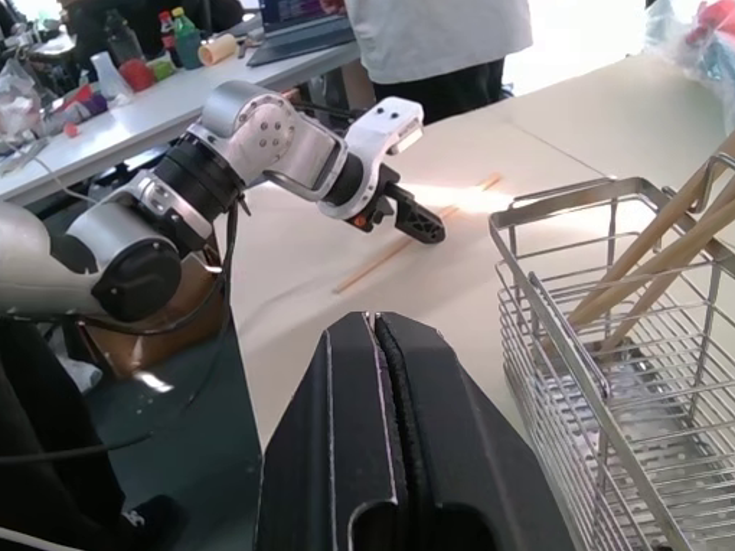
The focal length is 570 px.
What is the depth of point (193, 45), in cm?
157.4
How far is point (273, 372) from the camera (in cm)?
47.3
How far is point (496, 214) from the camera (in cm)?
30.7
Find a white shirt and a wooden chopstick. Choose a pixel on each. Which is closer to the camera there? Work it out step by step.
White shirt: pixel (438, 5), depth ~ 94.1 cm
Wooden chopstick: pixel (389, 253), depth ~ 55.9 cm
Depths: 55.9 < 94.1
Closer: wooden chopstick
